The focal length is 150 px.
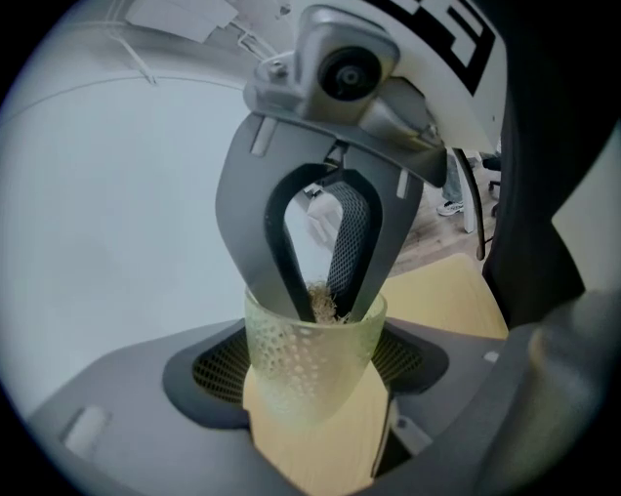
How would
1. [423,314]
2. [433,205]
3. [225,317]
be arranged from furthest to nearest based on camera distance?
[433,205] → [225,317] → [423,314]

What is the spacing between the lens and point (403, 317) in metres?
0.220

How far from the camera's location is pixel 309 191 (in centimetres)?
90.9

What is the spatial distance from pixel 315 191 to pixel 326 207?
196mm

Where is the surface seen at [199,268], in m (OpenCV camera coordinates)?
(-0.340, 0.065, 0.388)

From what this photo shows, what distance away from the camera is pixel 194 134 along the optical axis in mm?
492

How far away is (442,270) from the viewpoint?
0.726 feet

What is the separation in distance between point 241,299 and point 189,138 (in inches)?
29.81

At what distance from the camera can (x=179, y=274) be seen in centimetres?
33.3

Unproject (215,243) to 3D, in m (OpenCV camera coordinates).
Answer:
(-0.329, -0.015, 0.458)

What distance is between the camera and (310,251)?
901 mm

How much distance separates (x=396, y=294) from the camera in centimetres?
25.7

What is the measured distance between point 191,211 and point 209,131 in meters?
0.541

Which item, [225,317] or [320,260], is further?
[320,260]

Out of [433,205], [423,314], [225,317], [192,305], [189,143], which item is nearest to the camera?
[423,314]

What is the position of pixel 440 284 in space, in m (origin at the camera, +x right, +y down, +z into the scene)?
(0.233, 0.066, 0.210)

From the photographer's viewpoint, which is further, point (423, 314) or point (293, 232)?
point (293, 232)

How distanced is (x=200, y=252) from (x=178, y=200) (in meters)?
0.201

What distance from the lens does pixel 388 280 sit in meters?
0.289

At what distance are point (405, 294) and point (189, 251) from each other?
0.574 m

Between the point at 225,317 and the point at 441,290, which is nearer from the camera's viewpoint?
the point at 441,290

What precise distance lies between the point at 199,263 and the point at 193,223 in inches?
5.54

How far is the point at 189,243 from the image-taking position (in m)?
0.387
